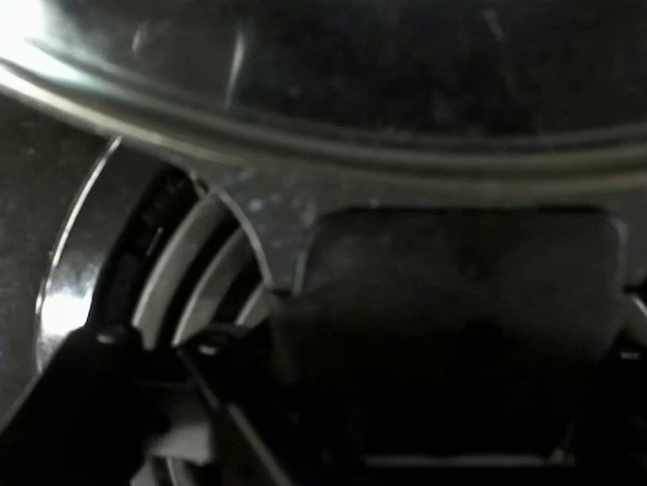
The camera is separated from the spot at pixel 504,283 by 0.100 m.
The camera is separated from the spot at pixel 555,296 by 0.101 m.
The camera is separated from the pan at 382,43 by 0.081 m.
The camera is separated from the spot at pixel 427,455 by 0.114 m.
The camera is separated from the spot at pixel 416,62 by 0.083 m.
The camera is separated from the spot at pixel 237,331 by 0.131 m.
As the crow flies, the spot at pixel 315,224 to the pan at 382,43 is 0.025 m.
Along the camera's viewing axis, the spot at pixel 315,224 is 0.093 m out.
